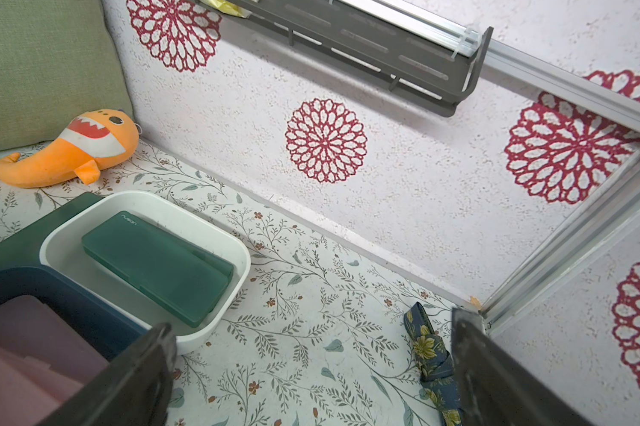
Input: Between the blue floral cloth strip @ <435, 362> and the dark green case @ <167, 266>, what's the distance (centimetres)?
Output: roughly 41.3cm
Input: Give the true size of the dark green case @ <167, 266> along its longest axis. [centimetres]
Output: roughly 20.4cm
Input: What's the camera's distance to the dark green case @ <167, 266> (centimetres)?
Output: roughly 40.4cm
